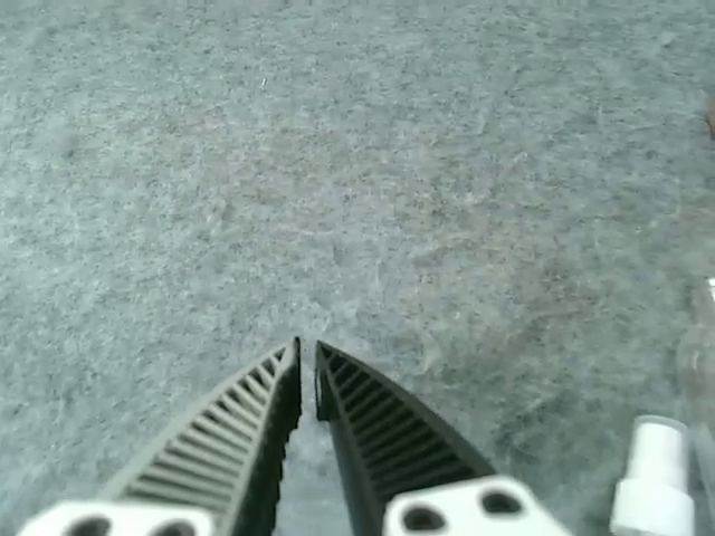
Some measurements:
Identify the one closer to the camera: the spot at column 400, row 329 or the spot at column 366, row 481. The spot at column 366, row 481.
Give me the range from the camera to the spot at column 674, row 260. ~198 millimeters.
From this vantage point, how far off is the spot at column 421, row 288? ~202 millimeters.
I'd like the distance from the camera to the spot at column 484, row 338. ~192 millimeters.
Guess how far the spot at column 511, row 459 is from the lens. ~175 millimeters.
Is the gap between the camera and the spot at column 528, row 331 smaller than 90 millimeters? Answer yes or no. No.
